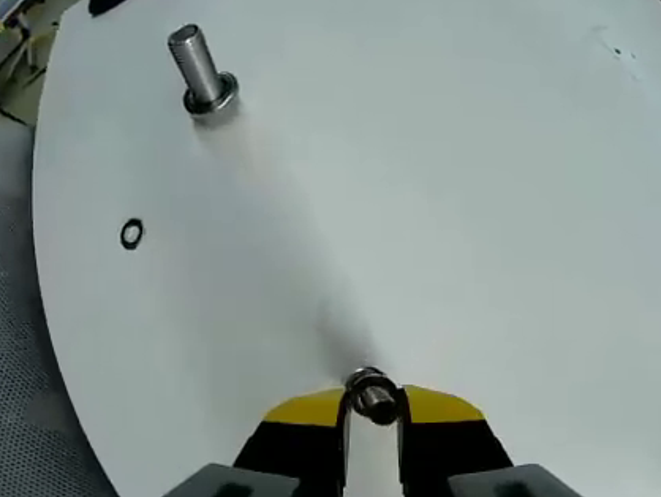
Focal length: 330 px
Operator: What is the depth value of the thick stud @ <196, 68>?
Robot: 15.5 cm.
Operator: From this vantage point, how far off is point <593, 59>?
Robot: 21.7 cm.
Operator: Which is the closer of the two, point <141, 173> or point <324, 3>?
Robot: Point <141, 173>.
